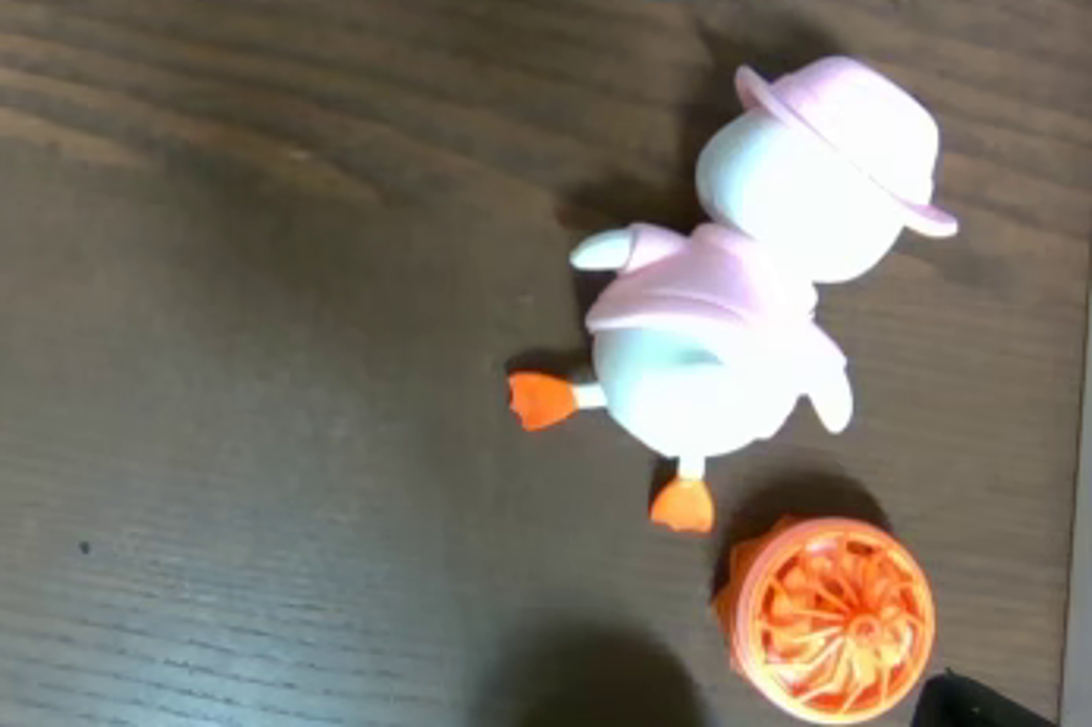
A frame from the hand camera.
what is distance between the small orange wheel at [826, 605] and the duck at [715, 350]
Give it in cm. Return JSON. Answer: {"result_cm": 7.7}
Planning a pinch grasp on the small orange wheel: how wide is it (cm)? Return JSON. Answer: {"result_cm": 5.3}
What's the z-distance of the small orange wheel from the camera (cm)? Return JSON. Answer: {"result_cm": 25.7}
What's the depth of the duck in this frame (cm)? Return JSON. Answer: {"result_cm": 23.3}
